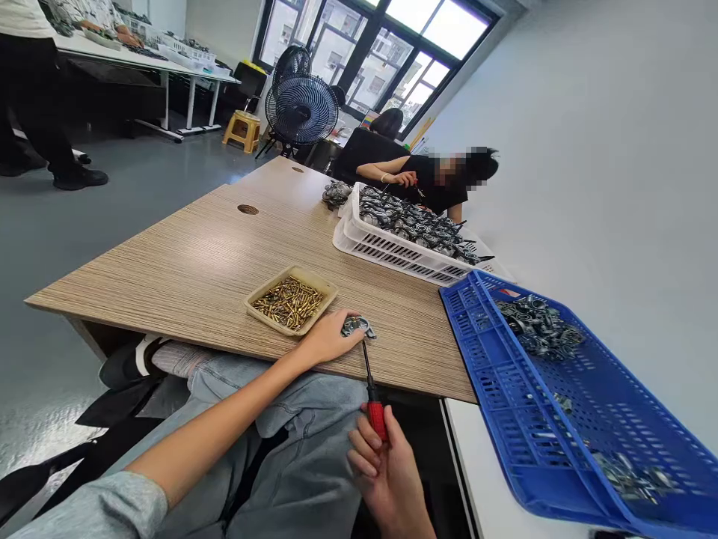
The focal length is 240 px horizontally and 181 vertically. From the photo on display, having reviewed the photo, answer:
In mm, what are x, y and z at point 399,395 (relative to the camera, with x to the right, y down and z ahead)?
(115, 491, 723)

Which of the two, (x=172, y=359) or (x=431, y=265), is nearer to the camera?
(x=172, y=359)

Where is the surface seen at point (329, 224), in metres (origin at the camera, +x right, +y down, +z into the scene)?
(-0.106, -0.209, 0.820)

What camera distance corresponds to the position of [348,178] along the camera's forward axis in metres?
1.969

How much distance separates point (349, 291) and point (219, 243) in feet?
1.103

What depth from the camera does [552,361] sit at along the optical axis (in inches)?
32.05

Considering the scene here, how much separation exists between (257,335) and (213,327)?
0.234 ft

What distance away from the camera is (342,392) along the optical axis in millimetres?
406

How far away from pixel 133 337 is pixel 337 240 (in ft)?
1.929

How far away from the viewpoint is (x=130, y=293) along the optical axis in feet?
1.053

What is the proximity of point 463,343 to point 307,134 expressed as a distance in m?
1.813

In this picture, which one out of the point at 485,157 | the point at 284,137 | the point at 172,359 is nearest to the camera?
the point at 172,359

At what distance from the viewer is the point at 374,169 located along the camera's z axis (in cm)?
131.5

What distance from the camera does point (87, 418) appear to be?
0.621 meters

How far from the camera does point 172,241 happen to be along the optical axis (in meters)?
0.427

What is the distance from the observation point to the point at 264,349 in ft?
1.205

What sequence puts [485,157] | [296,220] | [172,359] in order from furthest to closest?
1. [485,157]
2. [296,220]
3. [172,359]

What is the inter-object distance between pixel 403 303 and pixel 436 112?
15.152 ft

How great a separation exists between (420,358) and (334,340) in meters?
0.263

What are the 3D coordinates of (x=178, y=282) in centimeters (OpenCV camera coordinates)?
(-31.5, 3.0, 37.2)

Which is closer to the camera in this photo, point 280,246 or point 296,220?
point 280,246

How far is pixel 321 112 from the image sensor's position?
1368 millimetres

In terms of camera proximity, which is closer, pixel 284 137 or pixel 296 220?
pixel 296 220
